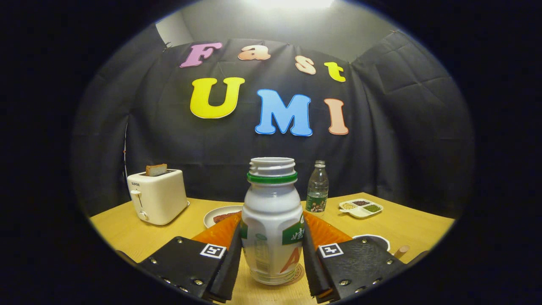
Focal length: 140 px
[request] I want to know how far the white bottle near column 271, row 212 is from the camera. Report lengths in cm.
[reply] 9.2cm.
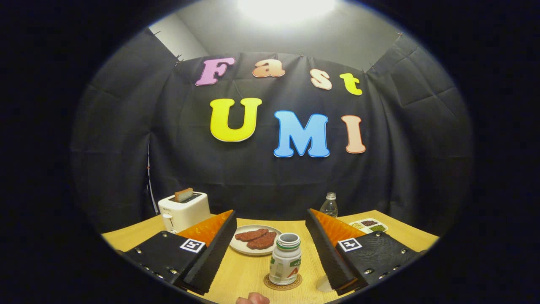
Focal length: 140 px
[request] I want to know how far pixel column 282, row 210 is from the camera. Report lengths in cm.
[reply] 74.3cm.
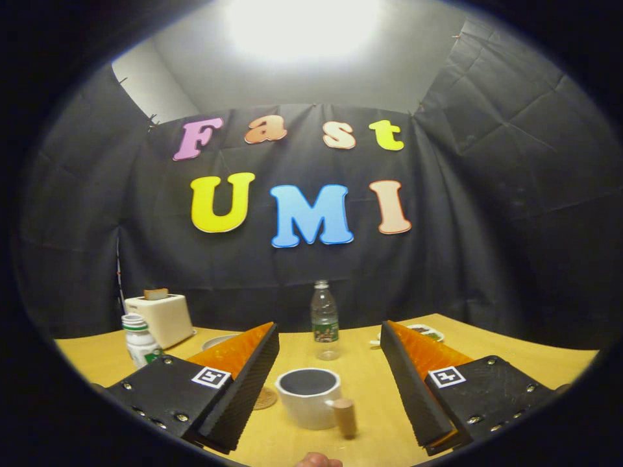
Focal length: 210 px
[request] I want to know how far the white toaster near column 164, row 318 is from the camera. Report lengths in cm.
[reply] 42.4cm.
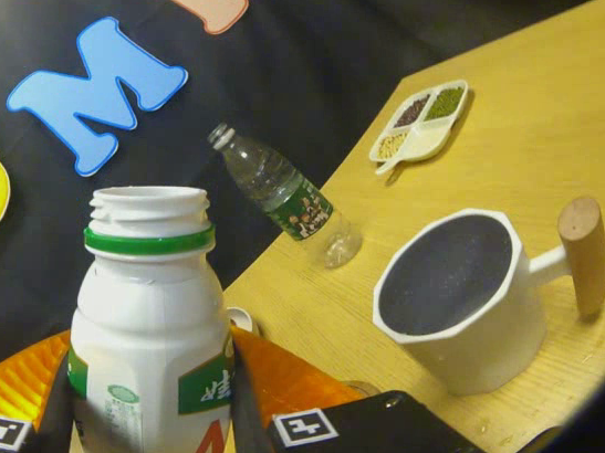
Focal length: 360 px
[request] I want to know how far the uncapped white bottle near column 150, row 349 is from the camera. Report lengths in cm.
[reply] 8.9cm.
